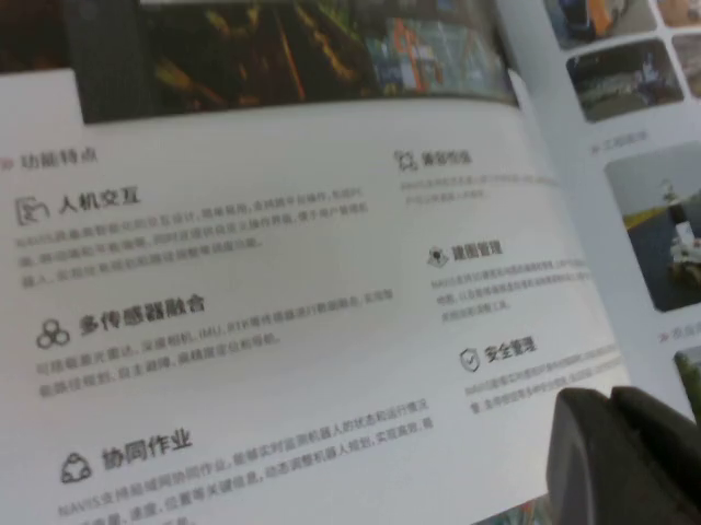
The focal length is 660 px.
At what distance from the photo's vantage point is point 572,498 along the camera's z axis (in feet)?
0.336

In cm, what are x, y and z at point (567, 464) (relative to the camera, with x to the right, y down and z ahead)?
(3.5, 3.1, 10.6)

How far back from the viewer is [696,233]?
0.256m

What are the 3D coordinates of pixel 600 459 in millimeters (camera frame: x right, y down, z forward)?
(33, 25, 87)

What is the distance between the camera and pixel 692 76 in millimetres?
280

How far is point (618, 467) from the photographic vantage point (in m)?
0.084

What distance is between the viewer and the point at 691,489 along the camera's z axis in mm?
84

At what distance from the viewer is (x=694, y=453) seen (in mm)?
87

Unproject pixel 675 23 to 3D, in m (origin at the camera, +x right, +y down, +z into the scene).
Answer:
(0.142, -0.107, 0.287)

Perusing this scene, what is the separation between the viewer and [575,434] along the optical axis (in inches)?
3.97

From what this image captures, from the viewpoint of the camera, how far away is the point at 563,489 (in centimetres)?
10.9

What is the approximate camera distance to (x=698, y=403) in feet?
0.782
